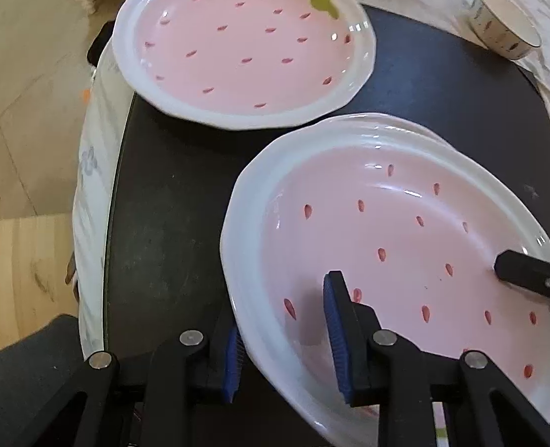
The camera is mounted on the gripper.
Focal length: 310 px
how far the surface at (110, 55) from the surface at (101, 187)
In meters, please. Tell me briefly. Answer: 0.124 m or so.
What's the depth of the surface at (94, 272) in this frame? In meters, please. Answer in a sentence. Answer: Its depth is about 0.171 m.
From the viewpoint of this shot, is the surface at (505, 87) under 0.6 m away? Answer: yes
